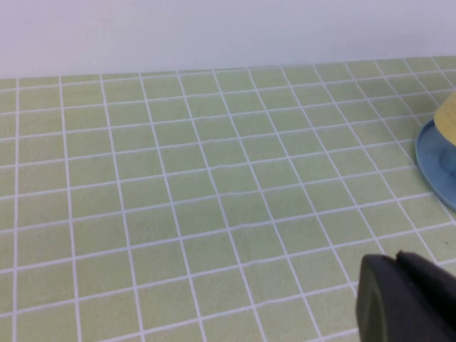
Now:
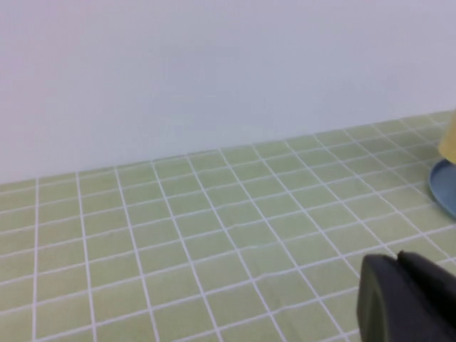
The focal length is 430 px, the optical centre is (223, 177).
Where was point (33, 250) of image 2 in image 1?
[13, 167]
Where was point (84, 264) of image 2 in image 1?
[65, 190]
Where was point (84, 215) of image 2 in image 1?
[66, 132]
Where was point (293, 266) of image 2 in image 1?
[268, 219]
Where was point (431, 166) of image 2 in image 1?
[423, 123]
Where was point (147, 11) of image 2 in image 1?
out of view
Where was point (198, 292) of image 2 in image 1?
[176, 235]
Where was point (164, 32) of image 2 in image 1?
out of view
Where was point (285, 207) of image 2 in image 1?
[271, 152]
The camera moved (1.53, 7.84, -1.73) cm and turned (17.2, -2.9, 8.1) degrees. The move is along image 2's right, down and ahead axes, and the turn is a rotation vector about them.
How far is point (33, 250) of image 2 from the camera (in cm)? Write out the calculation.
In image 1: (13, 167)
Lens distortion: small
Corrected for the turn = (13, 167) rotated by (-17.2, 2.9, -8.1) degrees = (40, 327)
Parallax in y = 327 - 250 = 77 px
Pixels from centre = 327 - 177 = 150 px
Depth = (focal length × move down - pixels from centre × move ahead) / parallax = (430 × 7.84 - 150 × (-1.73)) / 77 = (3371.2 - (-259.5)) / 77 = 3630.7 / 77 = 47.2 cm
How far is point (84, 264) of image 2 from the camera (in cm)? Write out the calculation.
In image 1: (65, 190)
Lens distortion: small
Corrected for the turn = (65, 190) rotated by (-17.2, 2.9, -8.1) degrees = (93, 345)
Parallax in y = 345 - 264 = 81 px
Pixels from centre = 345 - 177 = 168 px
Depth = (focal length × move down - pixels from centre × move ahead) / parallax = (430 × 7.84 - 168 × (-1.73)) / 81 = (3371.2 - (-290.64)) / 81 = 3661.84 / 81 = 45.2 cm
